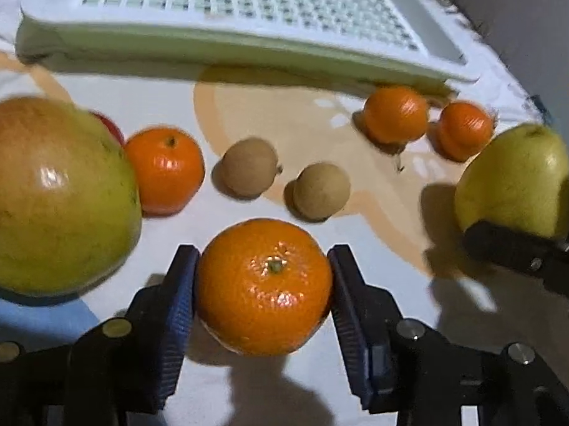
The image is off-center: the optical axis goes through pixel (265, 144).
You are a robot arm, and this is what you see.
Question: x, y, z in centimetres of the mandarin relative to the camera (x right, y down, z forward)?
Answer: (0.1, 3.2, 9.3)

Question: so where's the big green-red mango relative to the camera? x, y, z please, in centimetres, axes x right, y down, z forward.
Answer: (-6.2, 1.3, 8.9)

